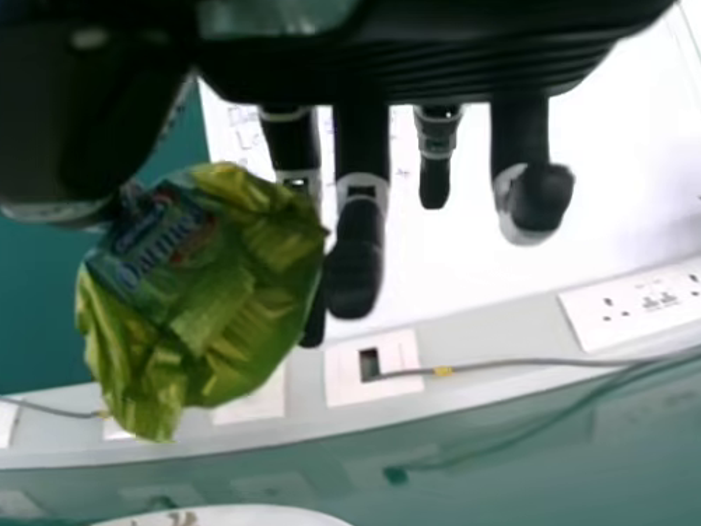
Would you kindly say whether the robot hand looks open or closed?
The hand looks open, with its fingers extended.
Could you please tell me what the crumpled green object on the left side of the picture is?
It is a crumpled green packet with printed lettering on it.
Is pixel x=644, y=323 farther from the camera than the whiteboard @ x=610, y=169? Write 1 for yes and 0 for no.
0
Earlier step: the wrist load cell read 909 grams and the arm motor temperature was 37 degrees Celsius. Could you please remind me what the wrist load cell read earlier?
909 grams
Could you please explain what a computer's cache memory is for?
Cache memory keeps frequently used data close to the processor so it can be reached quickly.
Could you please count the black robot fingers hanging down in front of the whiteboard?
Four fingers
